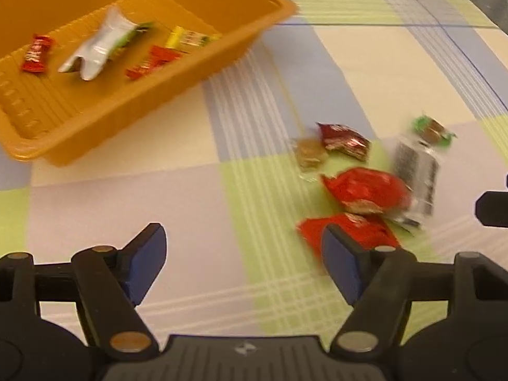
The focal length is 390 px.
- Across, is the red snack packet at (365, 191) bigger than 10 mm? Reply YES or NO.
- YES.
